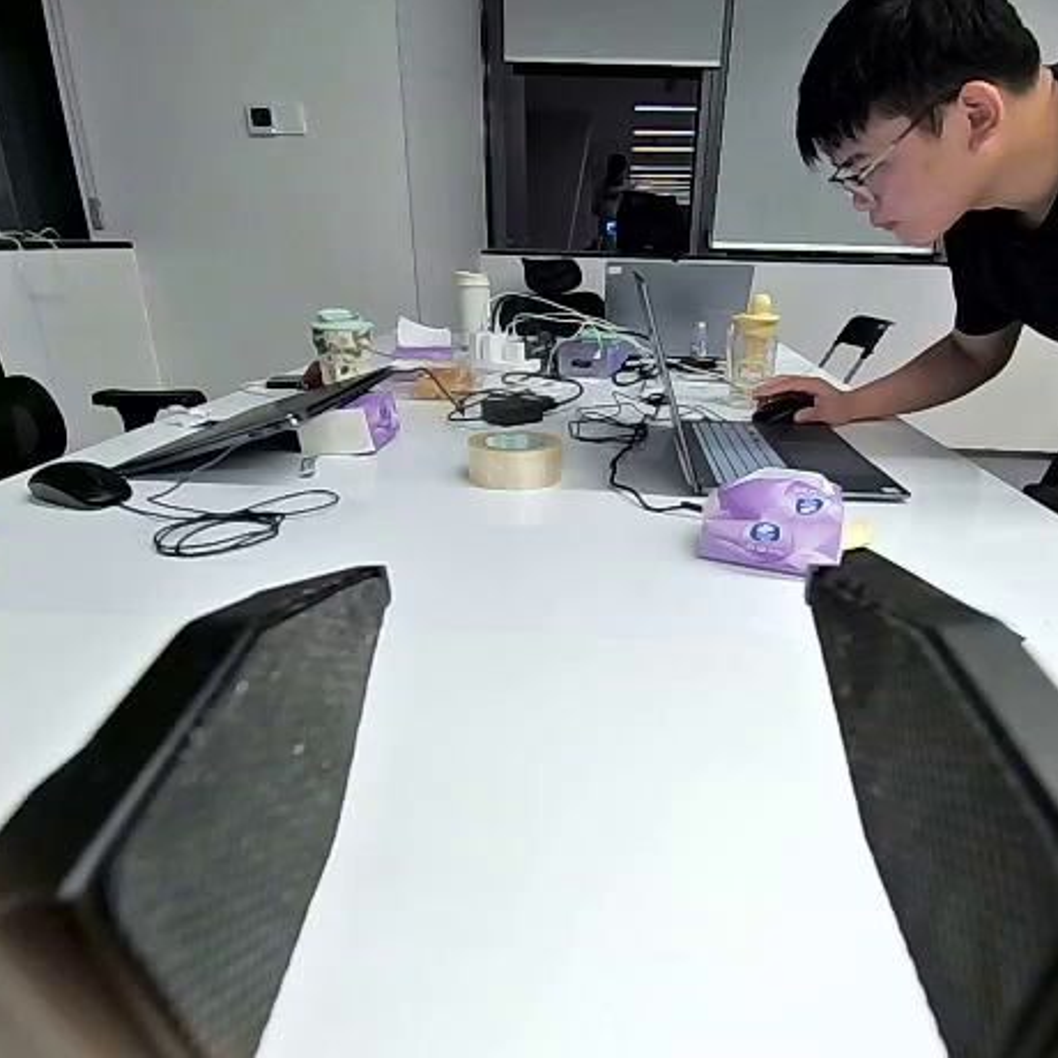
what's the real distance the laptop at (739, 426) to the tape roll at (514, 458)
Approximately 38.4 cm.
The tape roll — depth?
Approximately 75.7 cm.
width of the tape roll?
Approximately 10.1 cm.
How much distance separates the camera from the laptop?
Approximately 99.9 cm.
